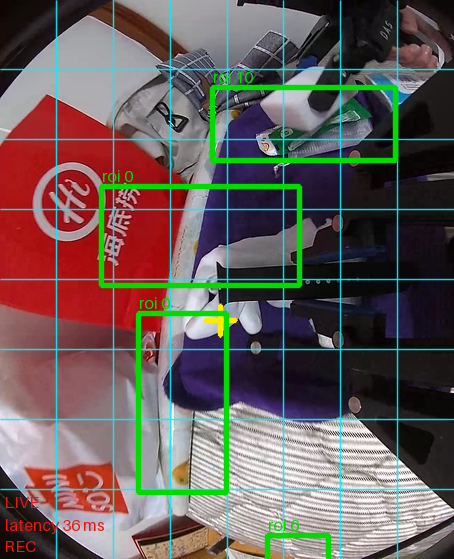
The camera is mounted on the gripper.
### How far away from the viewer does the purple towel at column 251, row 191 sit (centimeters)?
22.4 cm

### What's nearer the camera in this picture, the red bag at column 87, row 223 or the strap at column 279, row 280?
the strap

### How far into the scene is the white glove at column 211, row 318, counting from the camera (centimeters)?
15.1 cm

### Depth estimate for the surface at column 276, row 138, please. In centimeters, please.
22.1 cm

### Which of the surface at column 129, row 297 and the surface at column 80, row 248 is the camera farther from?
the surface at column 129, row 297

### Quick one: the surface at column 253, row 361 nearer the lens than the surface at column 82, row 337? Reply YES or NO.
YES

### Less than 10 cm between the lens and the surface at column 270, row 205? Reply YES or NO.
NO

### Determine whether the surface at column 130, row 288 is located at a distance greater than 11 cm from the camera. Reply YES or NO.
YES

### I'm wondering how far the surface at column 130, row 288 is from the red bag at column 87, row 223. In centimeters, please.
8.8 cm

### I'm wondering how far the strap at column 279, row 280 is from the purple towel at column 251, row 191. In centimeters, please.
13.8 cm

